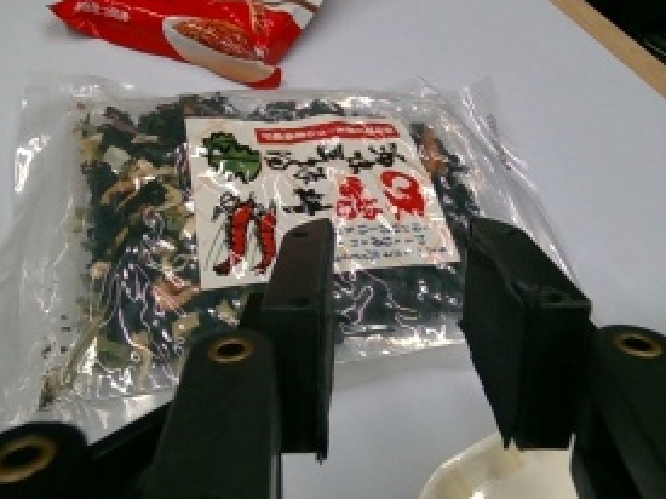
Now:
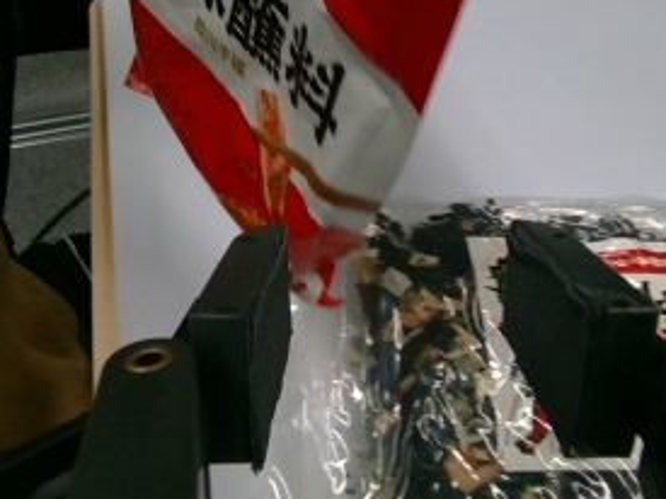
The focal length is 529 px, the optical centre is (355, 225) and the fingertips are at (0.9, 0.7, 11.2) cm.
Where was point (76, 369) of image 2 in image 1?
out of view
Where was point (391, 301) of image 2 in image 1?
[110, 172]
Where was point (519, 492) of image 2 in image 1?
[215, 304]
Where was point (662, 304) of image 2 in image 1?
[352, 160]
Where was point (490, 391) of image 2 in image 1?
[195, 232]
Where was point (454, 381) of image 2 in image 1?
[162, 228]
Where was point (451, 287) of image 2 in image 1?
[168, 157]
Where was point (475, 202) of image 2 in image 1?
[202, 94]
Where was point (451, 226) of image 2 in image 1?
[175, 112]
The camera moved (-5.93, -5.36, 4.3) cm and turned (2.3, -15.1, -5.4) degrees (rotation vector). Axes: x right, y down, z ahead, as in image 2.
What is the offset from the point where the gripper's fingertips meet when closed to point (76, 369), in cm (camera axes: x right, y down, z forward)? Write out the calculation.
Same point in image 1: out of view, so can't triangulate
Depth by eye ~ 24.9 cm
Right of the camera ~ -13.3 cm
Down from the camera ~ 6.9 cm
From the fingertips = (right, down, depth) - fingertips = (-13.3, 6.9, 24.9) - (0.9, 0.7, 11.2) = (-14.2, 6.2, 13.7) cm
Would closing now pinch that exact spot? no
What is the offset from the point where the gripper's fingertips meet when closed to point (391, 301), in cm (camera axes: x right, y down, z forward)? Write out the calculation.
Same point in image 1: (110, 172)
Lens distortion: small
With the camera's turn undone = (110, 172) rotated by (-2.3, 15.1, 5.4) degrees = (269, 182)
Parallax in x = 269 - 391 = -122 px
Pixels from centre = 269 - 355 = -86 px
Depth = (focal length * move right - pixels from centre * move ahead) / parallax = (529 * (-5.93) - (-86) * 4.3) / (-122) = (-3136.97 - (-369.8)) / (-122) = -2767.17 / (-122) = 22.7 cm
Right of the camera = (x - centre x) * depth / focal length = (391 - 355) * 22.7 / 529 = 1.5 cm
Down from the camera = (y - centre y) * depth / focal length = (301 - 225) * 22.7 / 529 = 3.3 cm
From the fingertips = (right, down, depth) - fingertips = (1.5, 3.3, 22.7) - (0.9, 0.7, 11.2) = (0.6, 2.6, 11.5) cm
Would closing now pinch that exact spot? no
